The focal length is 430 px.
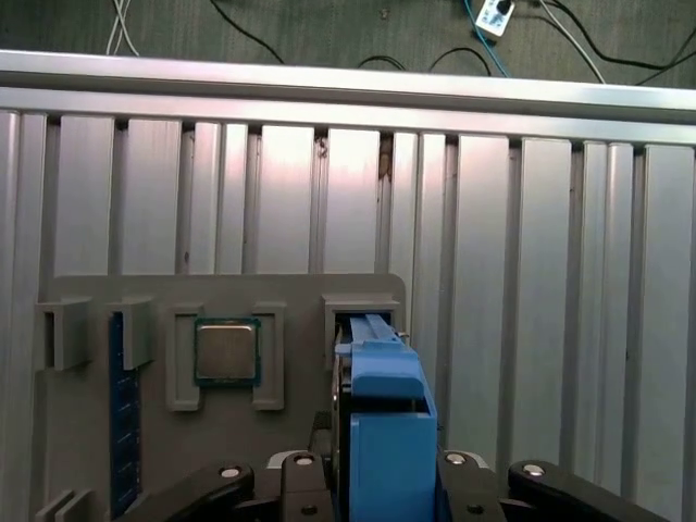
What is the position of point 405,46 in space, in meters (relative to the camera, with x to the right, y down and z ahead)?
(0.155, -0.572, 1.116)

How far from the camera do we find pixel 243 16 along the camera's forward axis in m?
1.101

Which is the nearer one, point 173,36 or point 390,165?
point 390,165

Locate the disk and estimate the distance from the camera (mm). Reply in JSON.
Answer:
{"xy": [383, 397], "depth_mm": 105}

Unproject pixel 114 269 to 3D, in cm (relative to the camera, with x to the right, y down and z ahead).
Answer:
(-13.8, 0.2, 25.7)

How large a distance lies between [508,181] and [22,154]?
0.972ft

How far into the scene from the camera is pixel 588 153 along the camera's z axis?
0.881ft

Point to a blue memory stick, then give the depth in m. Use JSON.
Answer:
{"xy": [125, 425], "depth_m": 0.235}

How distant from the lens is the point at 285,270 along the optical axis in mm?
259

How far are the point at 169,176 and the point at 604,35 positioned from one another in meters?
1.317

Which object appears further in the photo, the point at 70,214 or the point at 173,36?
the point at 173,36

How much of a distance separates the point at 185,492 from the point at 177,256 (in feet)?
0.605

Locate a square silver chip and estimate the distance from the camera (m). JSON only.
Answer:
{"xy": [226, 350], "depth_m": 0.237}

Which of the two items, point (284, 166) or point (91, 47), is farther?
point (91, 47)

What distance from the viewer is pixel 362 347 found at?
0.411 feet

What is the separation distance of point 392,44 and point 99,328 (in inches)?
43.15

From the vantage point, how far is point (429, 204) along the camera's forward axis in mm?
265

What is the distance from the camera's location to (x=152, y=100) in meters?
0.258

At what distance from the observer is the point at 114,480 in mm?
228

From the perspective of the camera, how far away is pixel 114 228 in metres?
0.259
